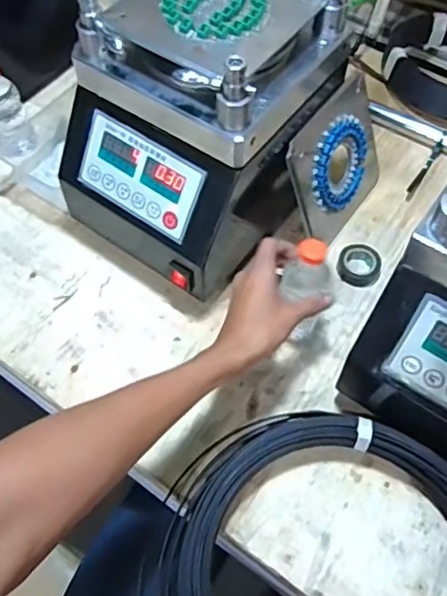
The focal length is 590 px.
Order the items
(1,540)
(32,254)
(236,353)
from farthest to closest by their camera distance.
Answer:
1. (32,254)
2. (236,353)
3. (1,540)

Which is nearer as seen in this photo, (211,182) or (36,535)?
(36,535)

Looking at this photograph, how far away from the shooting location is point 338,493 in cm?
61.0

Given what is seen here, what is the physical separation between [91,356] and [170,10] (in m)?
0.388

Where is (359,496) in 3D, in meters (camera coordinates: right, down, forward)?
(0.137, 0.201, 0.608)

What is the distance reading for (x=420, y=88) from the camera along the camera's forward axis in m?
0.862

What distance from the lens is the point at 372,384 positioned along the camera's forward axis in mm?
627

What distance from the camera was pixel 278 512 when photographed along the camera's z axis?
1.976ft

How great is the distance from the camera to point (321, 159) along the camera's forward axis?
67.5cm

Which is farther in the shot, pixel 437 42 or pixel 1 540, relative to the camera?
pixel 437 42

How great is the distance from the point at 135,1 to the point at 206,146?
0.174 metres

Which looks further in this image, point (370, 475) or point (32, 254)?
point (32, 254)

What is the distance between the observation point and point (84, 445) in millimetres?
408

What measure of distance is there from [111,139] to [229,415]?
1.077ft

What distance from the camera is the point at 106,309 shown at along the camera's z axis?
0.719 meters

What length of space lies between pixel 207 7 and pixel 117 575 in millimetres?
586

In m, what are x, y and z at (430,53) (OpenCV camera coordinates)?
(0.353, -0.419, 0.992)

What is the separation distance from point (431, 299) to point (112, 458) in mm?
295

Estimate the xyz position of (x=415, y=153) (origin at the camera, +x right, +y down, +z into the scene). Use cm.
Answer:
(27.3, -20.7, 83.3)

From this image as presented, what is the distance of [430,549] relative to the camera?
0.583 metres

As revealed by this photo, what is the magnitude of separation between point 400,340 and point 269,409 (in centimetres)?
18.3

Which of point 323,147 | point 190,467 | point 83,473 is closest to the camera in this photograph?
point 83,473

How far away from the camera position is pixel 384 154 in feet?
2.764
